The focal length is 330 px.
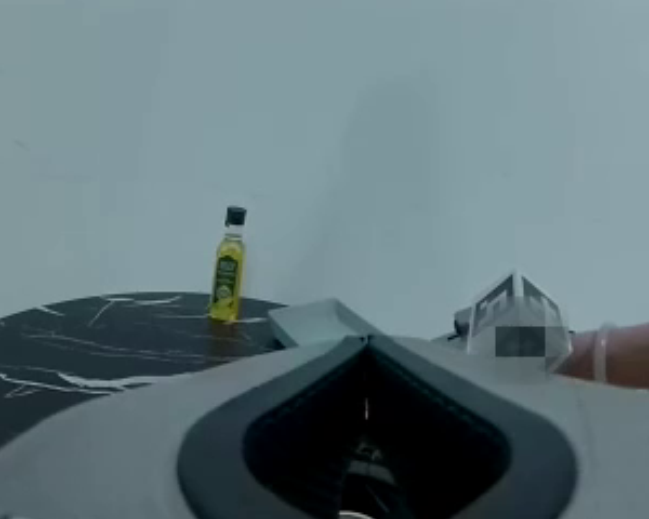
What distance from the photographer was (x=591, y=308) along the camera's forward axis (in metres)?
0.765

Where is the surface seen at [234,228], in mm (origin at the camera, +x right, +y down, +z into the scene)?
(-159, -52, 578)

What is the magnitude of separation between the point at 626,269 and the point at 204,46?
4.485ft

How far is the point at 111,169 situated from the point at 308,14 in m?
0.683

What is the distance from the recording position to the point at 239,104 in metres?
0.810

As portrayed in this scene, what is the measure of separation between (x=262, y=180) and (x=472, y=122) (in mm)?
566

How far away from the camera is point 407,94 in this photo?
27.85 inches

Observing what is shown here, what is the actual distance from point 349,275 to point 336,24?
66.4 cm

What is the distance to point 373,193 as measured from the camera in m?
0.801

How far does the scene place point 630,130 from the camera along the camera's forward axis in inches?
23.46

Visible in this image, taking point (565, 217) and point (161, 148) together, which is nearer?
point (565, 217)

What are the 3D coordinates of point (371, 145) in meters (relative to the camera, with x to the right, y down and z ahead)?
(0.112, -0.279, 0.766)

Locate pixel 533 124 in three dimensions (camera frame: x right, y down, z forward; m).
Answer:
(0.517, -0.317, 0.658)

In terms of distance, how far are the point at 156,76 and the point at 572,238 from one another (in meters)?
1.272

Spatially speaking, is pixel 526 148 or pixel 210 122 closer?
pixel 526 148

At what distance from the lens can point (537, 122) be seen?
65.4 centimetres

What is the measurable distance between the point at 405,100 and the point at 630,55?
66.0cm

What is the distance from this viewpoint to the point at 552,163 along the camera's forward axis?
26.62 inches

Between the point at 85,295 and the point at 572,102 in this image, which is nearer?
the point at 572,102

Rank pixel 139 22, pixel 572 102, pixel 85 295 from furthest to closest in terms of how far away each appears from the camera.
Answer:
pixel 85 295, pixel 139 22, pixel 572 102

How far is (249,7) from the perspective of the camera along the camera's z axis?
72.4 cm

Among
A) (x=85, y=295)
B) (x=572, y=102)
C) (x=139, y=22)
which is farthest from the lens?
(x=85, y=295)

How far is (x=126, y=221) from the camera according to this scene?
93.5cm
